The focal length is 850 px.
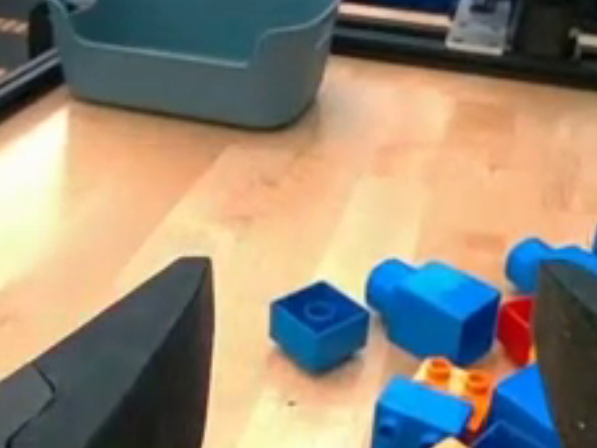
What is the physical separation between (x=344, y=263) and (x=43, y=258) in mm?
154

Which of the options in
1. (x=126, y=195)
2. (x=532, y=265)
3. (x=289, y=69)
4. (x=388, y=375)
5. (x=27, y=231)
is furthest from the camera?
(x=289, y=69)

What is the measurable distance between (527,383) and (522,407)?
1.5 cm

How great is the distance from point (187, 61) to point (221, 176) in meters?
0.094

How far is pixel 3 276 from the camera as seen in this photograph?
41.6cm

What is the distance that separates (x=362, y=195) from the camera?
51.3cm

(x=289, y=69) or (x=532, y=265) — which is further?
(x=289, y=69)

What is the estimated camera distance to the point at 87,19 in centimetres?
64.8

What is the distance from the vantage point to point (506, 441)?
30.3cm

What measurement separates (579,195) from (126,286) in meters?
0.288

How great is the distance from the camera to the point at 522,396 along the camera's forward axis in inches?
12.01

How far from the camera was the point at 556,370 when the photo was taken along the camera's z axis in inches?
3.82

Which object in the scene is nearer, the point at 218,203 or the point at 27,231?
the point at 27,231

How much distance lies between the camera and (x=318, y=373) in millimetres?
368

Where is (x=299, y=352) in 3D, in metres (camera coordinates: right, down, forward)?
(0.000, 0.054, 0.365)

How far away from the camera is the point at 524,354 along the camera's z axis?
37.5 centimetres

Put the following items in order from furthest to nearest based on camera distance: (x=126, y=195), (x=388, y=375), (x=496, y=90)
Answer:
(x=496, y=90), (x=126, y=195), (x=388, y=375)

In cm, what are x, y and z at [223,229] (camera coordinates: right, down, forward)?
(-4.1, 0.2, 46.7)

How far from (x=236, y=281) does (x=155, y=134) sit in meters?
0.181

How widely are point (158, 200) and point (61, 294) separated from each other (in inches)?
4.08

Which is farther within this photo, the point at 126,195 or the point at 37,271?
the point at 126,195

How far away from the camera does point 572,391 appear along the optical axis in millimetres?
93

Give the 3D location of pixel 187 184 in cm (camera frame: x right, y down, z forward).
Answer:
(-6.7, -2.4, 51.1)
